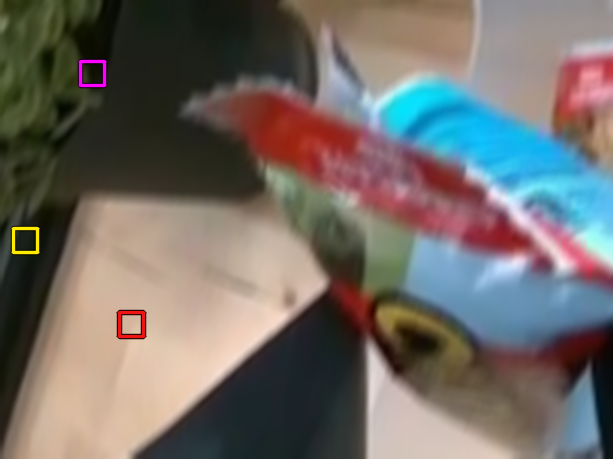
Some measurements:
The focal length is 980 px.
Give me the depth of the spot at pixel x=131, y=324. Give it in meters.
0.325 meters

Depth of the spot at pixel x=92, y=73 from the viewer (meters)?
0.208 meters

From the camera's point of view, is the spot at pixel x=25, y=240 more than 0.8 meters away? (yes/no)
No

